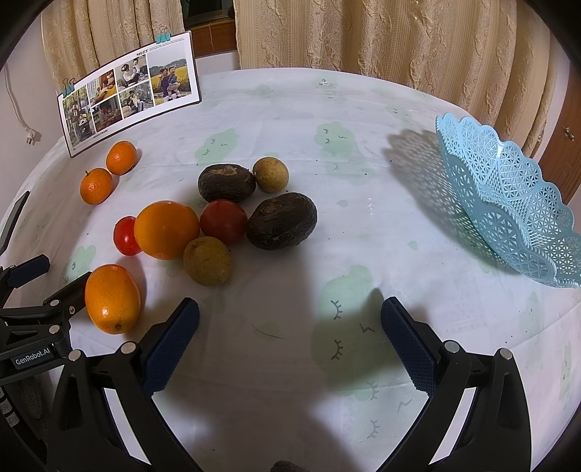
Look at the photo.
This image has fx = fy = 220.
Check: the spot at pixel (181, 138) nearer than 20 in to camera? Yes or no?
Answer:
Yes
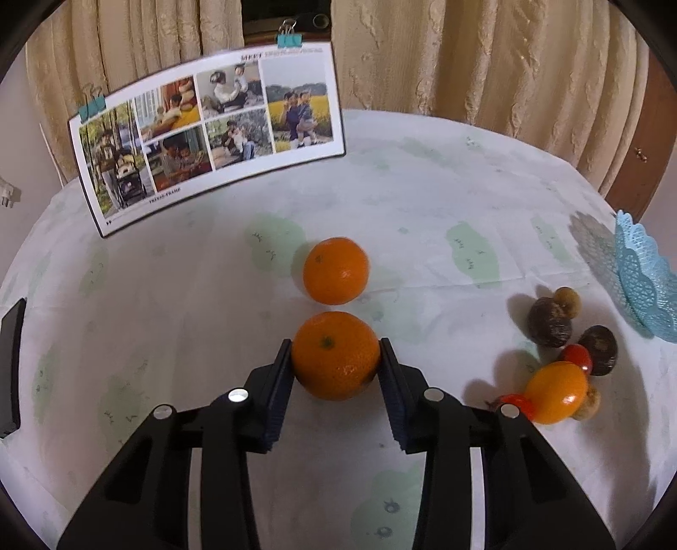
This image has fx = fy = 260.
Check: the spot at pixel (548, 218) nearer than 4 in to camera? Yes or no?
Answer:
No
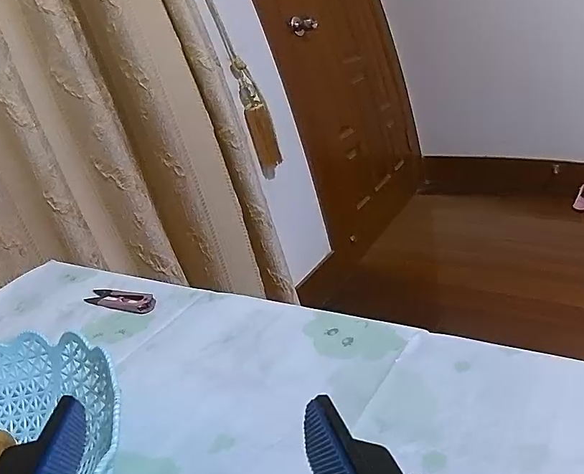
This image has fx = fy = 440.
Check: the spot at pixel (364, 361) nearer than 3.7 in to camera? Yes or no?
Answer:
No
